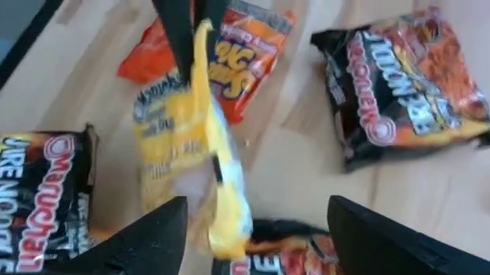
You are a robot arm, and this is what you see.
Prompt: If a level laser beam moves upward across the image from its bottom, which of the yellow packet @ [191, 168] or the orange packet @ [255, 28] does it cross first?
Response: the yellow packet

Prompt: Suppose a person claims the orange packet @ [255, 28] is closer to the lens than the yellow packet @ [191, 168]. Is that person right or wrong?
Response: wrong

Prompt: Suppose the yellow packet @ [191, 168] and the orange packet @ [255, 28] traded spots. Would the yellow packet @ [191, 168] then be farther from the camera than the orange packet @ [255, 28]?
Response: yes

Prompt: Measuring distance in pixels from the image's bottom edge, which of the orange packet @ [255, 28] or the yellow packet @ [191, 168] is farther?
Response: the orange packet

